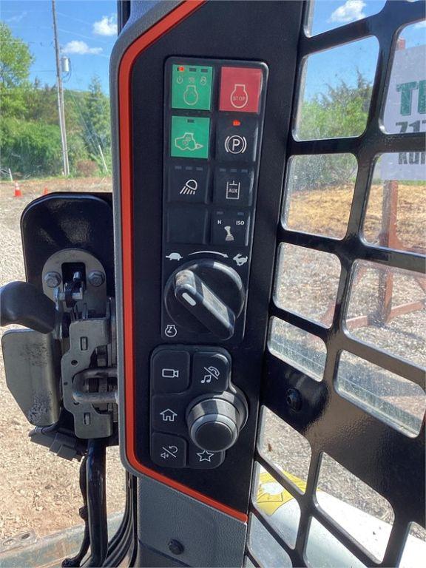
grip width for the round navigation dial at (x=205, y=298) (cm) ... 5.2
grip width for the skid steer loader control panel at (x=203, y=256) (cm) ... 5.5
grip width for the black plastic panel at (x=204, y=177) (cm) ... 6.1
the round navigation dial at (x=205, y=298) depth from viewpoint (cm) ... 40.2
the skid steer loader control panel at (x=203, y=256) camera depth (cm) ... 41.7
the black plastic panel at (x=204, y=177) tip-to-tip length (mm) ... 184
